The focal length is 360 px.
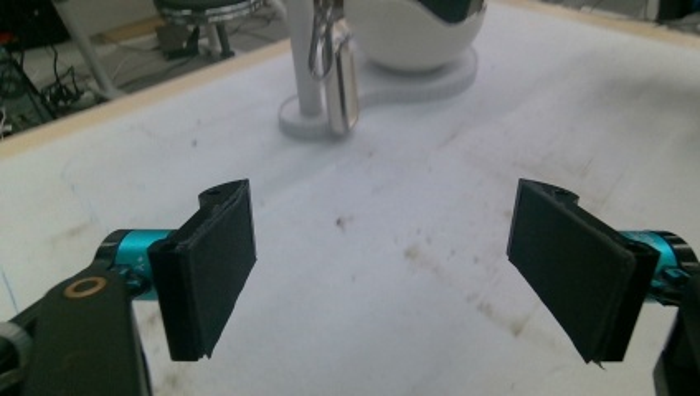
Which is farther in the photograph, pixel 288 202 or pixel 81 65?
pixel 81 65

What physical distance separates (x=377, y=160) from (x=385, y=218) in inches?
2.40

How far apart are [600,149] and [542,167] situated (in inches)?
2.38

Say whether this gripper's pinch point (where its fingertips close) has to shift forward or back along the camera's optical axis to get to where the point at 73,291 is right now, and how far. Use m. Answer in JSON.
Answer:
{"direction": "back", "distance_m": 0.050}

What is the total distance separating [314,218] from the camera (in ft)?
0.792

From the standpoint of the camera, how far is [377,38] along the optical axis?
0.322 m

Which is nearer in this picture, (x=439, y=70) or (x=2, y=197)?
(x=2, y=197)

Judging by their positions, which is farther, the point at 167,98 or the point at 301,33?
the point at 167,98

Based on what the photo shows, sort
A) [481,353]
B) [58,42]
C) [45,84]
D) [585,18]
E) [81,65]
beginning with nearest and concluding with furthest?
[481,353] < [585,18] < [45,84] < [81,65] < [58,42]

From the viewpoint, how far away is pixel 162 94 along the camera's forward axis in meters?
0.366

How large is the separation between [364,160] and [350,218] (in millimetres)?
62

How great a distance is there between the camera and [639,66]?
394 mm

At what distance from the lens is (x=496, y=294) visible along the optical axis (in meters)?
0.200

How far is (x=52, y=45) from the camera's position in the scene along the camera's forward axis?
6.728 ft

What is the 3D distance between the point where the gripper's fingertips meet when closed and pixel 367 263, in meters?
0.107

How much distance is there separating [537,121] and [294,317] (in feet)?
0.889

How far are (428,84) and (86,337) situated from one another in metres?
0.336

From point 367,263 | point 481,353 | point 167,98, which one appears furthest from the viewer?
point 167,98

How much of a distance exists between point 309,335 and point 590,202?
21.0cm

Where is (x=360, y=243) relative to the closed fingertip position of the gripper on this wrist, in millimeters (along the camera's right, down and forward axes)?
(-3, 21, 113)

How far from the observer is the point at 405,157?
28.6cm

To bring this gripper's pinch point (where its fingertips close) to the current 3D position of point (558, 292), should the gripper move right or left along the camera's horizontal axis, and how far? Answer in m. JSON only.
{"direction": "right", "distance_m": 0.040}

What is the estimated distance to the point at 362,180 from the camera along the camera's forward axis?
26.7 centimetres

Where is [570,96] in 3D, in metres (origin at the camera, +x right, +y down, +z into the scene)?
(0.217, -0.100, 0.351)

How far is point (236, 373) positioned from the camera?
17.2 centimetres

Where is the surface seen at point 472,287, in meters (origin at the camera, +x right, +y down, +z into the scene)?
(0.070, 0.051, 0.203)

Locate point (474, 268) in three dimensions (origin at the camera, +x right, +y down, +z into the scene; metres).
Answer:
(0.074, 0.041, 0.212)
